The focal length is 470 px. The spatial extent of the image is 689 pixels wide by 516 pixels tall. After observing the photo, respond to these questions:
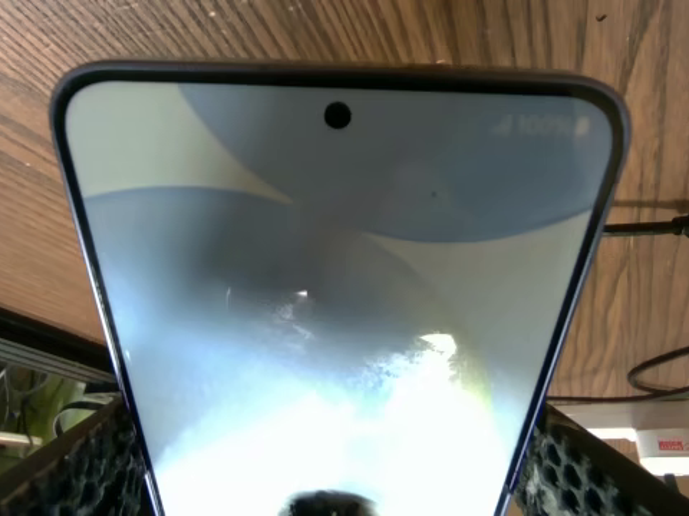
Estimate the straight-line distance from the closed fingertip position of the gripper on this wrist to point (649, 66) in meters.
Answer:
0.120

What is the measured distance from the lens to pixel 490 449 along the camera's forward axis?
0.287ft

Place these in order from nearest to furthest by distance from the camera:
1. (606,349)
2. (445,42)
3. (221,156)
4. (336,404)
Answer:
(221,156), (336,404), (445,42), (606,349)

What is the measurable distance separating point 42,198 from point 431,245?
0.187 m

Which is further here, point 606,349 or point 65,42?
point 606,349

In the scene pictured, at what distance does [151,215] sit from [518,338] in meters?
0.059

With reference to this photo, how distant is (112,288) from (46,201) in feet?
0.506

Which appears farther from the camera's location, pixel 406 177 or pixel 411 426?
pixel 411 426

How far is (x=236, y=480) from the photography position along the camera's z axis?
0.308 ft

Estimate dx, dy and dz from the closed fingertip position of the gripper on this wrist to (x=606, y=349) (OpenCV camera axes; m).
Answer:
(0.178, 0.027, 0.218)

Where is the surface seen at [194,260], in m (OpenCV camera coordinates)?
(-0.022, 0.000, 0.069)

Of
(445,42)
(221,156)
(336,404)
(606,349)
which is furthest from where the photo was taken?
(606,349)

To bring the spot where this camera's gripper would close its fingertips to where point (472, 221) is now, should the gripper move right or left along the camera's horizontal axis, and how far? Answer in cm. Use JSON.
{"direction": "right", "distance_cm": 2.0}

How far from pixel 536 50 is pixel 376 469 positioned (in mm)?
107

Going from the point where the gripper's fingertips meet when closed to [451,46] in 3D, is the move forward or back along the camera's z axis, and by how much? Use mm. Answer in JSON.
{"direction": "forward", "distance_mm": 24}

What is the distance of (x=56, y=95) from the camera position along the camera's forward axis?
0.193ft

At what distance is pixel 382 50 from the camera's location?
12.2 centimetres

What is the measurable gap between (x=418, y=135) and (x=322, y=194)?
0.58 inches

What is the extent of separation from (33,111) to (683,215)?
23.3 cm

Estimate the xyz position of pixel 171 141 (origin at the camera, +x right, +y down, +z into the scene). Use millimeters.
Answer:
(-23, -15, 61)

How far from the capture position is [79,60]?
0.129m

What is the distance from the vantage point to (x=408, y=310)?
0.237 ft

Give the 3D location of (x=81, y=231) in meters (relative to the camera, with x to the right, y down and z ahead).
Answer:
(-0.038, -0.004, 0.067)

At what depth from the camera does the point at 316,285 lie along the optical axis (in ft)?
0.230

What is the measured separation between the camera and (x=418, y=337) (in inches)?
2.96

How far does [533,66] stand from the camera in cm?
12.3

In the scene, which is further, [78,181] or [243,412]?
[243,412]
